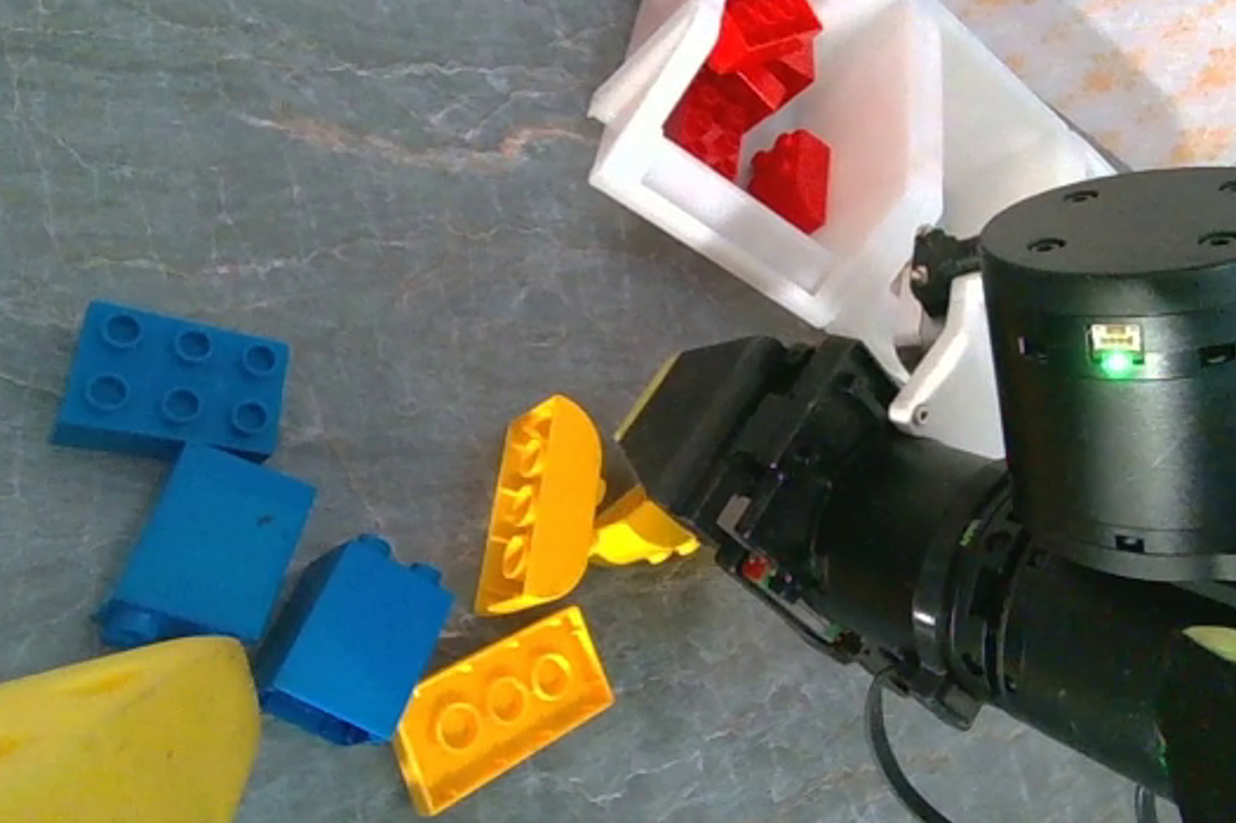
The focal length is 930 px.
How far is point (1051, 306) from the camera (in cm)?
15.3
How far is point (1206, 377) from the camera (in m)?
0.145
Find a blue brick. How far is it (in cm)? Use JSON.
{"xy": [207, 565], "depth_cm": 20.7}
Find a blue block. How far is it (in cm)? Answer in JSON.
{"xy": [160, 382], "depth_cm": 22.6}
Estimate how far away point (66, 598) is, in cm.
21.4
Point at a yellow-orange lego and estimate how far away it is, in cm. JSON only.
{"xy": [525, 690], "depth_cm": 26.4}
